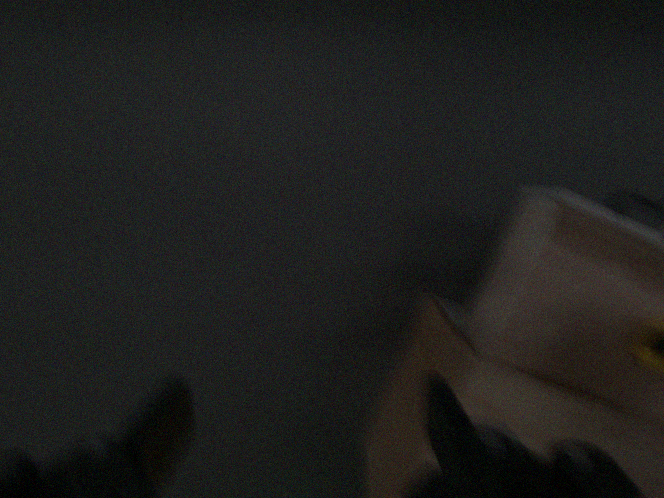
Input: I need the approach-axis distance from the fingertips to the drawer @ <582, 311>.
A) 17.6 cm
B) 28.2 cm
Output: B
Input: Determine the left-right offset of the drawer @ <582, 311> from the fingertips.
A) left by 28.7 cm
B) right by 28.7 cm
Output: B
